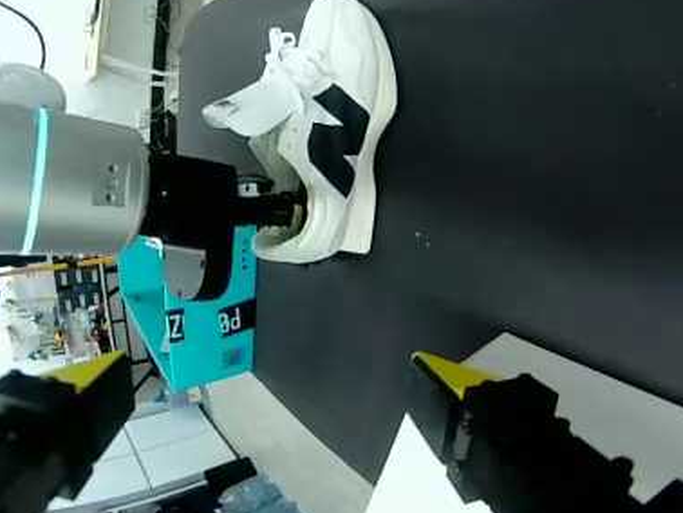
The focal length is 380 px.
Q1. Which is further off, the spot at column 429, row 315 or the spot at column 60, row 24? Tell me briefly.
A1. The spot at column 60, row 24, it's more distant.

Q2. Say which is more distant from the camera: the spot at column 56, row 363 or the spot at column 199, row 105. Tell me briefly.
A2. The spot at column 56, row 363 is deeper.

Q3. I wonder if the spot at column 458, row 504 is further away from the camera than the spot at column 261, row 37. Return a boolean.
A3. false

